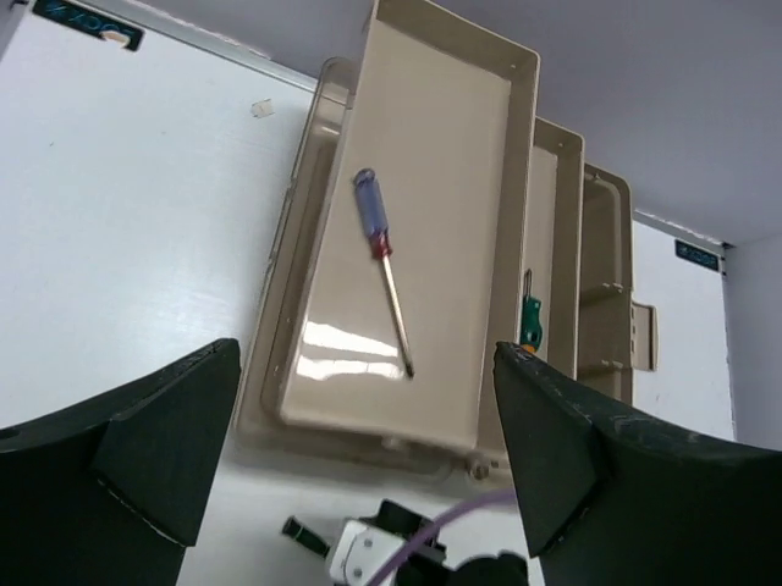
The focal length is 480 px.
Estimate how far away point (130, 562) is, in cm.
8.8
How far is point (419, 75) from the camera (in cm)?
44.5
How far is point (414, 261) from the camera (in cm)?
39.8
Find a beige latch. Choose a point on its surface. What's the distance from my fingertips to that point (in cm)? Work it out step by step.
Where the fingertips would meet: pixel (364, 351), depth ~ 14.9 cm
Beige latch: pixel (642, 314), depth ~ 61.5 cm
Ahead = object depth - fingertip depth = 61.5 - 14.9 = 46.6 cm
Right of the fingertips ~ 34.1 cm
Down from the fingertips ~ 0.5 cm
Straight-line distance = sqrt(ahead**2 + right**2 + down**2) = sqrt(46.6**2 + 34.1**2 + 0.5**2) = 57.7 cm
